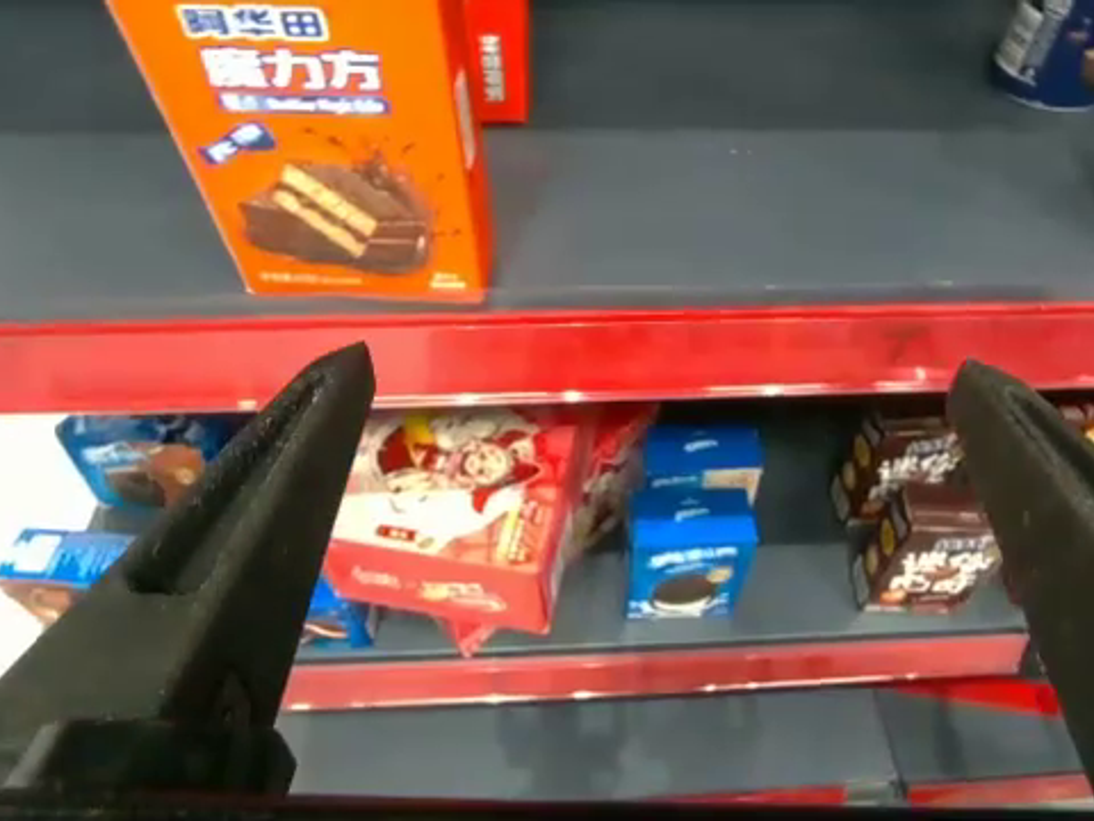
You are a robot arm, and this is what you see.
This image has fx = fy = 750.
Suppose a half-photo thumbnail must exclude the orange box seen at (311, 92). Which half, left or right, should it show?
(A) right (B) left
A
Suppose the picture is shown in a mirror. Does the orange box seen at (311, 92) then appear on the right?
(A) yes (B) no
A
